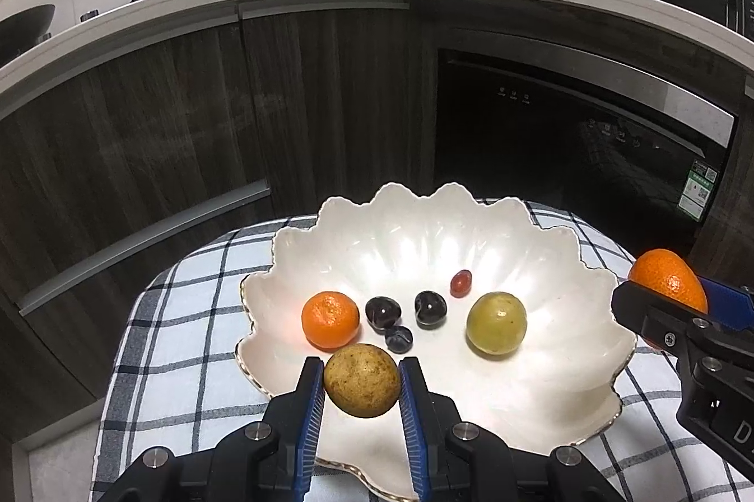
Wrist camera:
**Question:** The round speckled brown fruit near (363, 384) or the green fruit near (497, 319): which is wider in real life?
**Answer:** green fruit

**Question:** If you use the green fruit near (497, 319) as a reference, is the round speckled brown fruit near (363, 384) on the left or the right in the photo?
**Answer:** left

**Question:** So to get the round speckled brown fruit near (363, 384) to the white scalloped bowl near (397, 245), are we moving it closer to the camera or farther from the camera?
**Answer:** farther

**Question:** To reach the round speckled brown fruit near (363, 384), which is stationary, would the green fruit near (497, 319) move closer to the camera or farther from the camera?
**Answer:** closer

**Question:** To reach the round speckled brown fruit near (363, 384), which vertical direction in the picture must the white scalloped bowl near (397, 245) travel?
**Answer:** down

